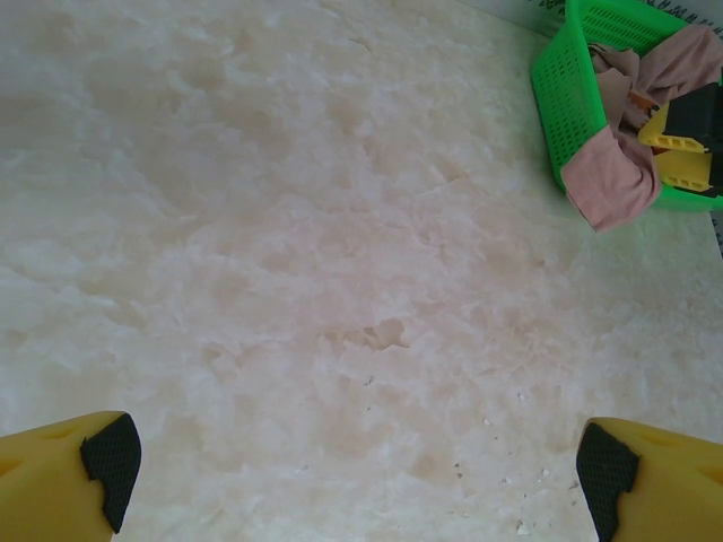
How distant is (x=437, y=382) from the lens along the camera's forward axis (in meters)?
0.399

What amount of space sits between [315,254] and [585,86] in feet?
1.129

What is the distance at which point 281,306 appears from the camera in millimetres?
358

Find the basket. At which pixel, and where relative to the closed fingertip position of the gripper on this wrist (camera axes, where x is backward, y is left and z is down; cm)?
(562, 102), offset (-41.7, -24.0, -23.4)

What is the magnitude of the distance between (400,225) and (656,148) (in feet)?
0.946

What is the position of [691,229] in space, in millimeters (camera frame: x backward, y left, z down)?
(-649, -499, -66)

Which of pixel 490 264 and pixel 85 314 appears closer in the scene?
pixel 85 314

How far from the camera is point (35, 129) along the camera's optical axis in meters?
0.316

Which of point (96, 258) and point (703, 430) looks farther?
point (703, 430)

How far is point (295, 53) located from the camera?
431 millimetres

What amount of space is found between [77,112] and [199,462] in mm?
273

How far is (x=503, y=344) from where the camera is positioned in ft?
1.454

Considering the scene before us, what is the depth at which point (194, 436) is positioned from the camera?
30.7 centimetres

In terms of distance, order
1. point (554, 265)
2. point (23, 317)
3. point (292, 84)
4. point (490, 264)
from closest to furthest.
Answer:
1. point (23, 317)
2. point (292, 84)
3. point (490, 264)
4. point (554, 265)

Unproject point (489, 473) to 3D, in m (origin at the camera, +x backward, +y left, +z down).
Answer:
(-0.398, -0.122, 0.179)

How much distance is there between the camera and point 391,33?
49.3 cm

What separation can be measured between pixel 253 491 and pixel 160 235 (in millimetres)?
199

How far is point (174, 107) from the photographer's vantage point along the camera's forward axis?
0.365m
